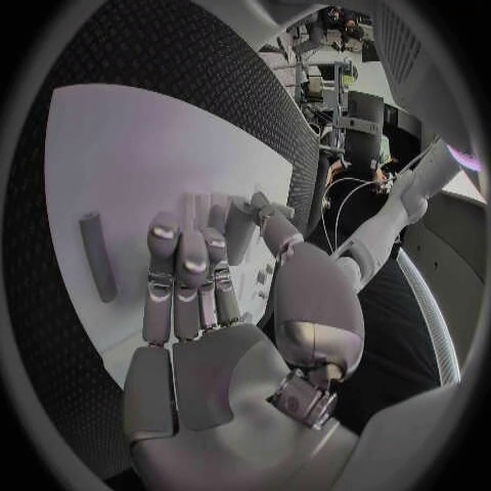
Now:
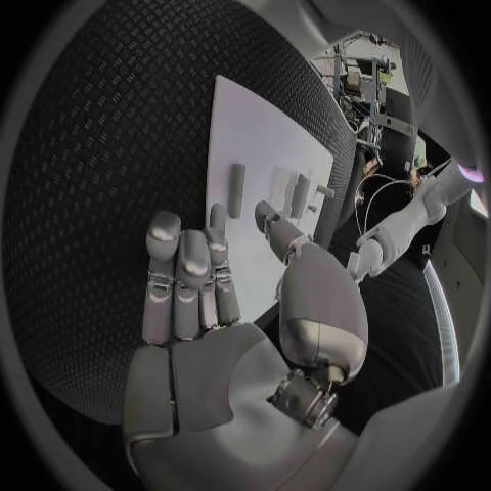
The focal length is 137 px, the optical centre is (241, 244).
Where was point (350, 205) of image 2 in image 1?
[316, 215]
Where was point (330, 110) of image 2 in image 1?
[285, 107]
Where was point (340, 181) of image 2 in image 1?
[303, 192]
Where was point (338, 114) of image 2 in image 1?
[296, 112]
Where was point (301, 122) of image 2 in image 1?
[234, 117]
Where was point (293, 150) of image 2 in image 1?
[220, 161]
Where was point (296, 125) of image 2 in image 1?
[223, 121]
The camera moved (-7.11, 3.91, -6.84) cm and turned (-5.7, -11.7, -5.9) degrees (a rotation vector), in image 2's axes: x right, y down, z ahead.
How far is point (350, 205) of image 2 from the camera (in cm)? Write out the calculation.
In image 1: (316, 215)
Lens distortion: too large to triangulate
Depth by eye ≈ 114.6 cm
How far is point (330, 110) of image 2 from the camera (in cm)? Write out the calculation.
In image 1: (285, 107)
Lens distortion: too large to triangulate
Depth by eye ≈ 23.4 cm
